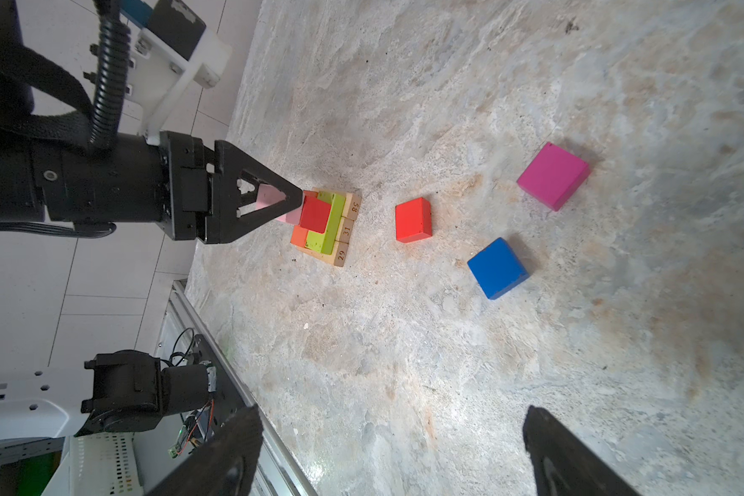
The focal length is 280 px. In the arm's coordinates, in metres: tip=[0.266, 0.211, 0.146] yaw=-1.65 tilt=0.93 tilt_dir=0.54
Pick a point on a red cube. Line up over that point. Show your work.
Red cube: at (412, 214)
Where the gripper would land: (506, 379)
Gap right in the picture ≈ -0.061 m
Gap up in the picture ≈ 0.123 m
Picture right, in the arm's axes = (cos(yaw), sin(yaw)) = (cos(-1.65), sin(-1.65)) = (-0.079, -0.997)
Picture up, in the arm's axes = (-sin(yaw), cos(yaw)) = (0.997, -0.079)
Move = gap right × picture right + gap up × picture up = -0.061 × (-0.079, -0.997) + 0.123 × (0.997, -0.079) = (0.127, 0.051) m
New position = tip + move = (0.266, 0.211) + (0.127, 0.051) = (0.393, 0.262) m
Distance to move = √(0.127² + 0.051²) = 0.137 m
Lined up before moving (within 0.02 m)? 0.137 ≥ 0.02, so no
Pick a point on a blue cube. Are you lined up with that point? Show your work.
Blue cube: at (499, 272)
Where the gripper would land: (506, 379)
Gap right in the picture ≈ 0.008 m, after correcting for the viewing angle (in raw pixels, the point is left of the landing spot)
Gap up in the picture ≈ 0.066 m
Picture right, in the arm's axes = (cos(yaw), sin(yaw)) = (cos(-1.65), sin(-1.65)) = (-0.079, -0.997)
Picture up, in the arm's axes = (-sin(yaw), cos(yaw)) = (0.997, -0.079)
Move = gap right × picture right + gap up × picture up = 0.008 × (-0.079, -0.997) + 0.066 × (0.997, -0.079) = (0.065, -0.013) m
New position = tip + move = (0.266, 0.211) + (0.065, -0.013) = (0.331, 0.198) m
Distance to move = √(0.065² + (-0.013)²) = 0.066 m
Lined up (within 0.02 m)? 0.066 ≥ 0.02, so no
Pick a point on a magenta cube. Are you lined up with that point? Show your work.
Magenta cube: at (556, 172)
Where the gripper would land: (506, 379)
Gap right in the picture ≈ 0.050 m
Gap up in the picture ≈ 0.121 m
Picture right, in the arm's axes = (cos(yaw), sin(yaw)) = (cos(-1.65), sin(-1.65)) = (-0.079, -0.997)
Picture up, in the arm's axes = (-sin(yaw), cos(yaw)) = (0.997, -0.079)
Move = gap right × picture right + gap up × picture up = 0.050 × (-0.079, -0.997) + 0.121 × (0.997, -0.079) = (0.117, -0.059) m
New position = tip + move = (0.266, 0.211) + (0.117, -0.059) = (0.383, 0.152) m
Distance to move = √(0.117² + (-0.059)²) = 0.131 m
Lined up (within 0.02 m)? 0.131 ≥ 0.02, so no
